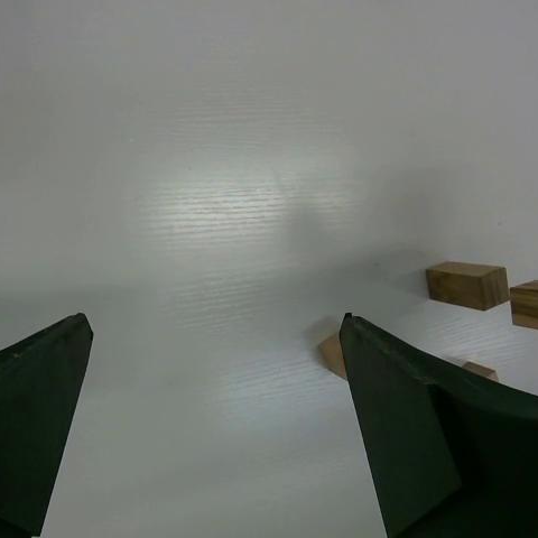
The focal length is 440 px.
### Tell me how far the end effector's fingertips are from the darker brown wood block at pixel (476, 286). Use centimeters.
Roughly 29.1 centimeters.

